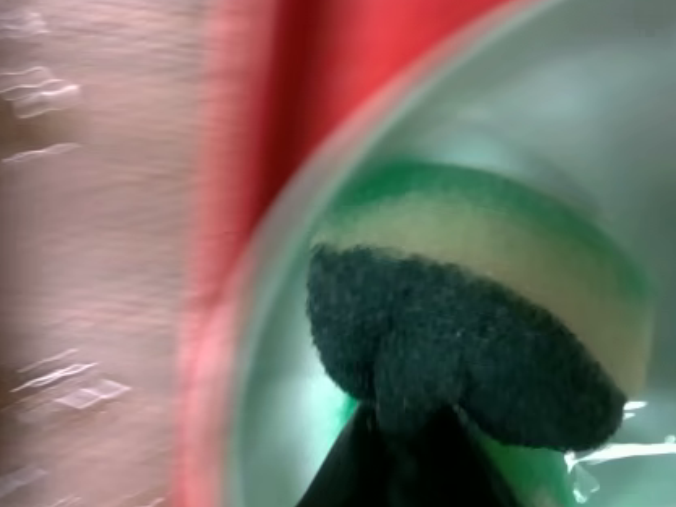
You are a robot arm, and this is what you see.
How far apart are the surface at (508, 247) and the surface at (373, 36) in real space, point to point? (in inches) I get 1.7 inches.
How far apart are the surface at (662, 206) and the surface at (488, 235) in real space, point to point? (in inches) I get 1.3 inches.
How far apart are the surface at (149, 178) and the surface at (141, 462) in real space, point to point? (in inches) I get 2.6 inches.
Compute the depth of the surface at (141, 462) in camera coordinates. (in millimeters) 125 millimeters, roughly.
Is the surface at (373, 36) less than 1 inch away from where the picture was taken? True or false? False
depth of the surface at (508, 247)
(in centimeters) 9.3 centimeters.
